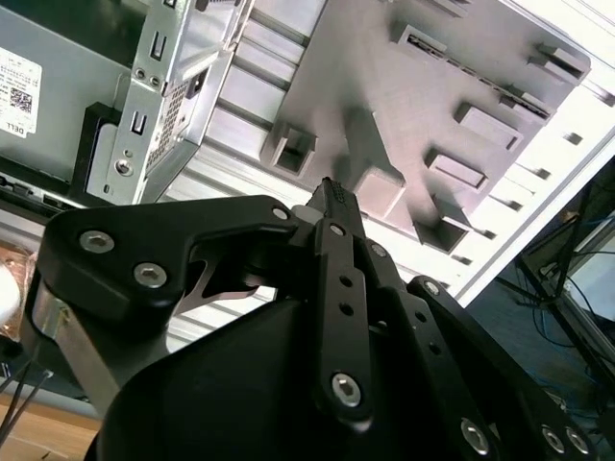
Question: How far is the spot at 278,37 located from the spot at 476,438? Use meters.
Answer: roughly 0.32 m

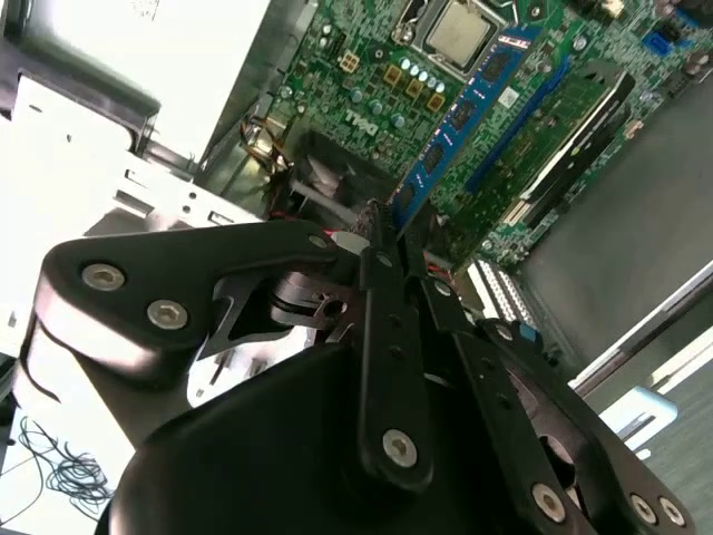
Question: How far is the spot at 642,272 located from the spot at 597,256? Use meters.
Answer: roughly 0.04 m

